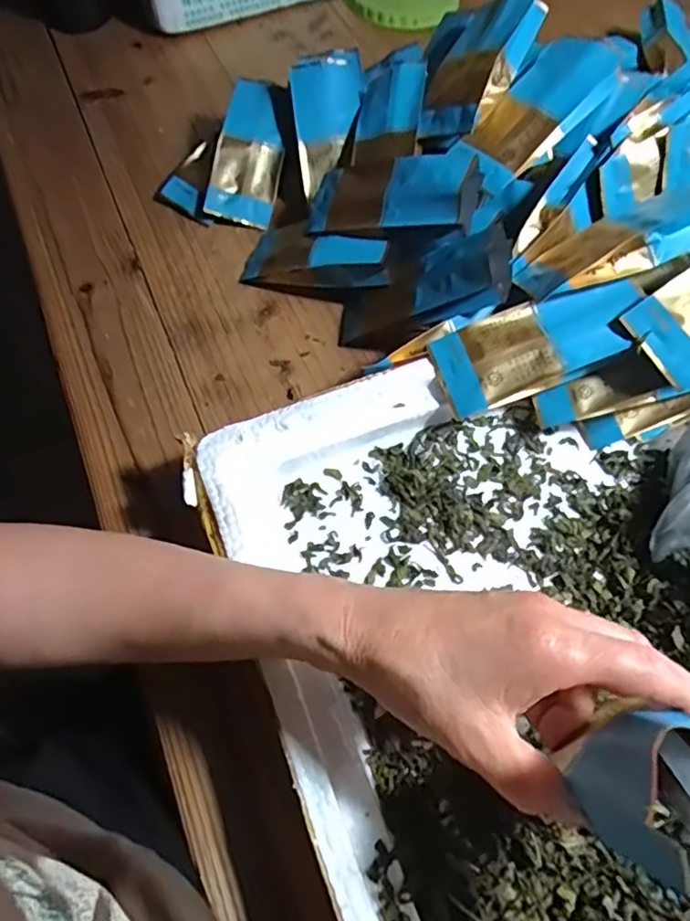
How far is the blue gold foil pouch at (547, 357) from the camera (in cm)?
36.8
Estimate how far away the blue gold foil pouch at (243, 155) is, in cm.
51.3
